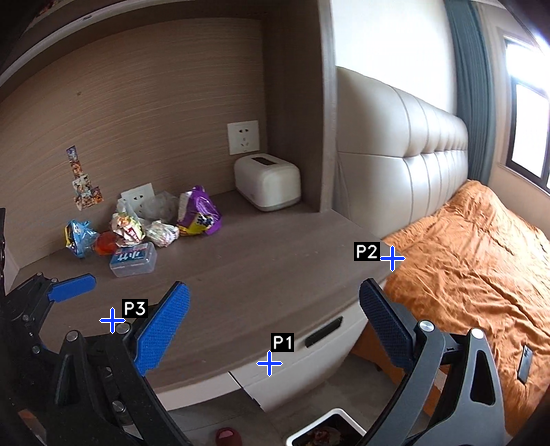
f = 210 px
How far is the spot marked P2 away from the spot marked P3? 18.0 in
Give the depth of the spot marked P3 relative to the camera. 8.6 in
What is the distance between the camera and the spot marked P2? 12.5 in
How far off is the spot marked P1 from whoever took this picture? 10.9 in
